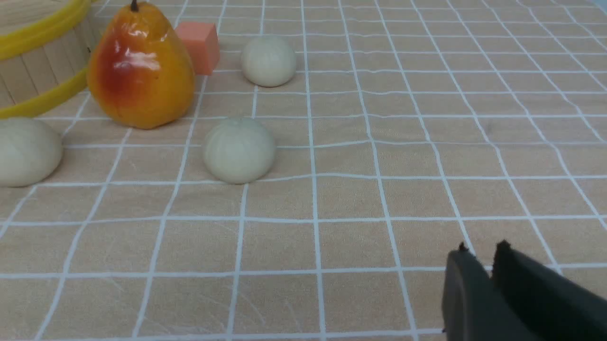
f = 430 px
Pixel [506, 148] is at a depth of 347 mm.
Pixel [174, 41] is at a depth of 326 mm.
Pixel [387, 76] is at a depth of 427 mm.
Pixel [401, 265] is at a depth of 259 mm.
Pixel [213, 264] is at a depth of 255 mm.
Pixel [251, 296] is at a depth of 241 mm.
